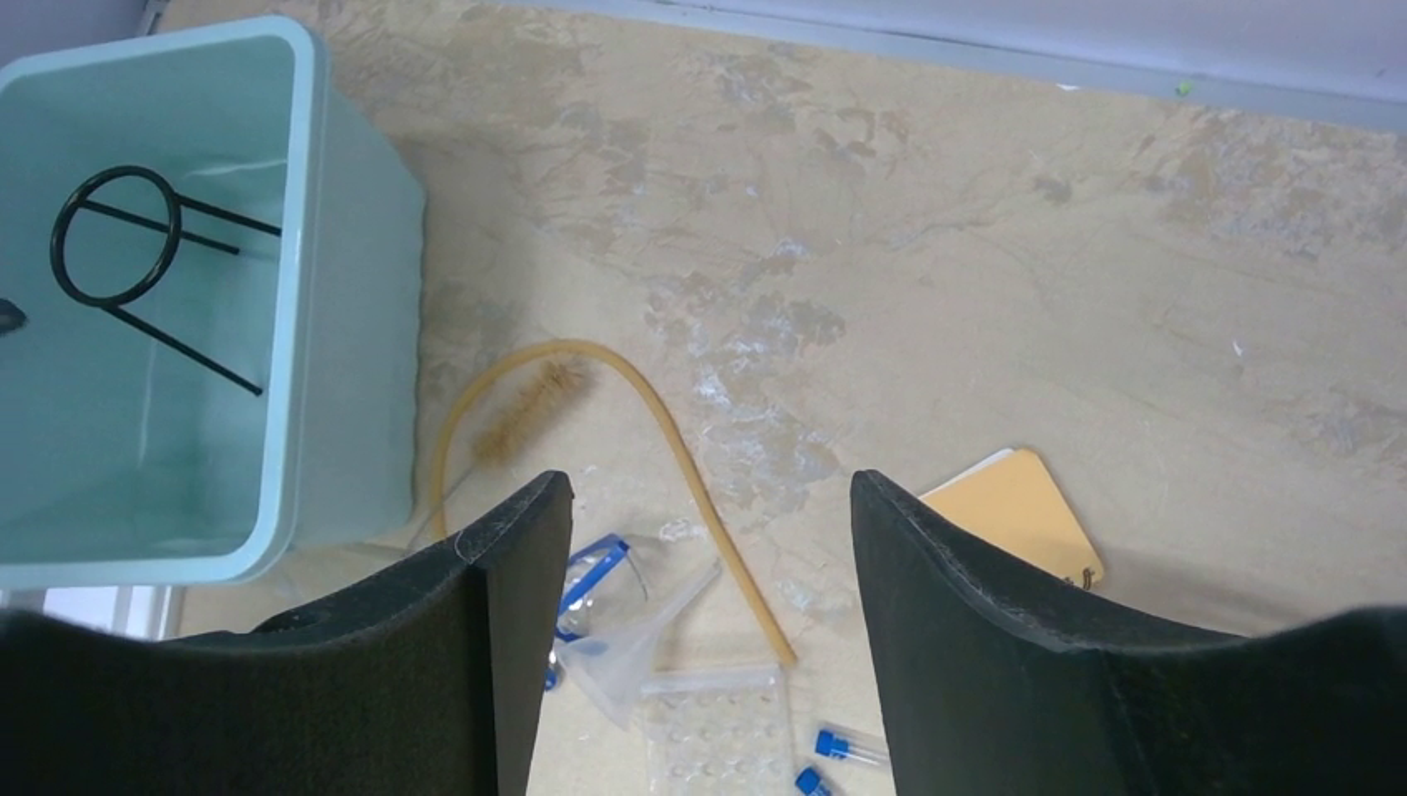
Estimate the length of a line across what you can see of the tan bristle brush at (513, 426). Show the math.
Actual span ≈ 9.5 cm
Opposite edges: (477, 465), (578, 360)
Span in pixels = √((578 - 477)² + (465 - 360)²) = 146 px
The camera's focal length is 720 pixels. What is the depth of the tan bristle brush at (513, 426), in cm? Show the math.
Depth = focal length × actual span / span in pixels = 720 × 9.5 / 146 = 46.8 cm
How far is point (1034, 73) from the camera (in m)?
0.445
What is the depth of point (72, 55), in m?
0.396
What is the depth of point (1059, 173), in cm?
43.2
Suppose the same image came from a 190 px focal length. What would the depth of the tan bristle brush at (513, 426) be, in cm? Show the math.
Depth = focal length × actual span / span in pixels = 190 × 9.5 / 146 = 12.4 cm
